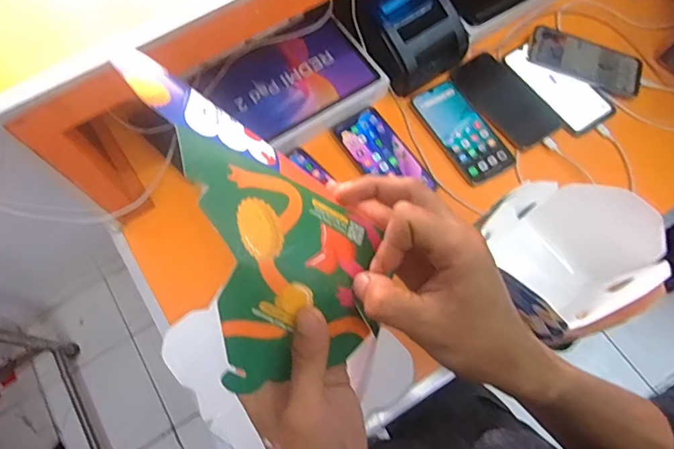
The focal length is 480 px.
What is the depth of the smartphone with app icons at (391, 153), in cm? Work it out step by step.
Opposite edges: (364, 109), (433, 190)
Physical size across the view ≈ 15.7 cm
Apparent size = sqrt((433 - 364)^2 + (190 - 109)^2) = 106 px
Distance from the camera = focal length * physical size / apparent size = 480 * 15.7 / 106 = 71.1 cm
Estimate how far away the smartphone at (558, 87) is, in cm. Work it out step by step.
Opposite edges: (521, 47), (597, 124)
Physical size across the view ≈ 16.3 cm
Apparent size = sqrt((597 - 521)^2 + (124 - 47)^2) = 108 px
Distance from the camera = focal length * physical size / apparent size = 480 * 16.3 / 108 = 72.4 cm
